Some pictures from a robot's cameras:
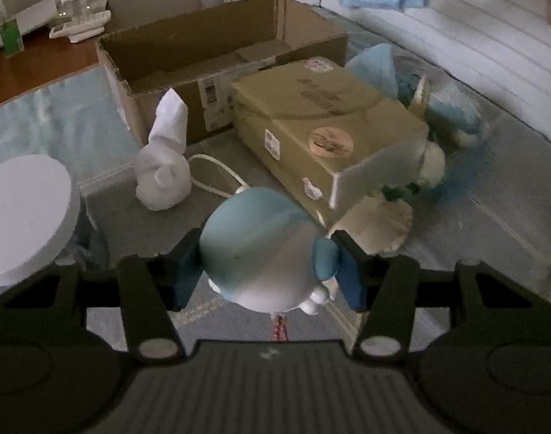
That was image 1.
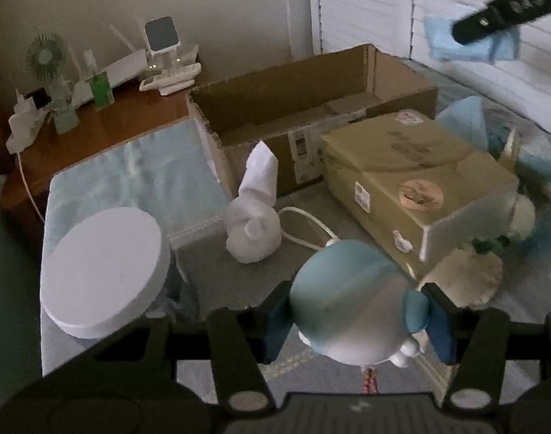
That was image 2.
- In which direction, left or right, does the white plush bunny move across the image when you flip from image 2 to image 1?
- Left.
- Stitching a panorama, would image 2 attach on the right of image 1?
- No.
